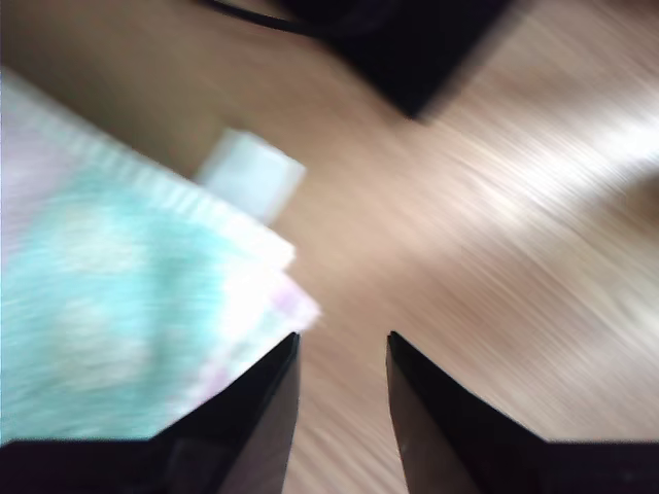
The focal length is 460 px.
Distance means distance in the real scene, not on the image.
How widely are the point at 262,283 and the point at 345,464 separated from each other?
0.243 feet

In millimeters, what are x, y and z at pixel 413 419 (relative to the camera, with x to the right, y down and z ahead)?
(17, 36, 100)

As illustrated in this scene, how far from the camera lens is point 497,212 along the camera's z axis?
20.4 cm

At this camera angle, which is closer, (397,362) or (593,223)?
(397,362)

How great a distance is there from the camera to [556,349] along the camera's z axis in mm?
195

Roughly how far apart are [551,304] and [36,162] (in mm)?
206

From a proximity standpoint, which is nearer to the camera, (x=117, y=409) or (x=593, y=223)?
(x=117, y=409)

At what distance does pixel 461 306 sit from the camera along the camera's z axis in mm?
192

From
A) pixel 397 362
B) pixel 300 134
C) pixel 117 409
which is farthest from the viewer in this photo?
pixel 300 134

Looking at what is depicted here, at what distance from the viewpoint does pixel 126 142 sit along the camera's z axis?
0.603ft

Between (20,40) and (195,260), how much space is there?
0.115 metres

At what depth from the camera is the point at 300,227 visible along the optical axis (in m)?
0.188

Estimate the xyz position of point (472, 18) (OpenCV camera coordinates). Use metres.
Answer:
(0.062, -0.105, 0.213)

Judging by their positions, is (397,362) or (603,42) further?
(603,42)

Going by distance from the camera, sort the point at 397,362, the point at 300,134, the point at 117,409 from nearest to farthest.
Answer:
the point at 397,362, the point at 117,409, the point at 300,134

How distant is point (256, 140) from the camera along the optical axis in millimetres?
193

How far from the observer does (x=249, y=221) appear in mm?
185

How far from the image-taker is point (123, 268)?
0.564ft

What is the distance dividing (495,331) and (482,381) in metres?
0.021

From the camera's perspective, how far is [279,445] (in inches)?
4.04

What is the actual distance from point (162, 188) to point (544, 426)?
0.576 ft

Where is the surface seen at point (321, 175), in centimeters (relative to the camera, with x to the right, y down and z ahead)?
(-0.6, -3.1, 19.4)

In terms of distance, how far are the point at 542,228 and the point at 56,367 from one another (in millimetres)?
199
